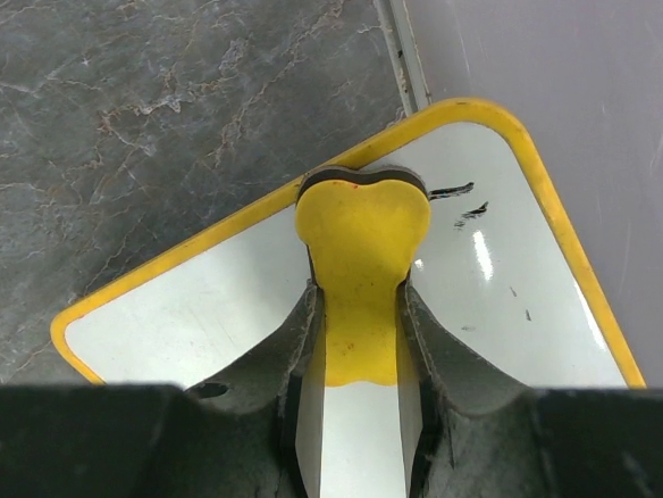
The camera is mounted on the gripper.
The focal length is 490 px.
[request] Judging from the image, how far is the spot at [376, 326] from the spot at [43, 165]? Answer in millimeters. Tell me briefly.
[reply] Estimated: 175mm.
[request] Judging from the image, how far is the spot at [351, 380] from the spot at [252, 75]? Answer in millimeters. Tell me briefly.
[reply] Estimated: 172mm.
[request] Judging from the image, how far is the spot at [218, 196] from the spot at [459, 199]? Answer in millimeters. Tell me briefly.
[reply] Estimated: 154mm.
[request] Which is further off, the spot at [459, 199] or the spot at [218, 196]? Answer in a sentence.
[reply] My answer is the spot at [218, 196].
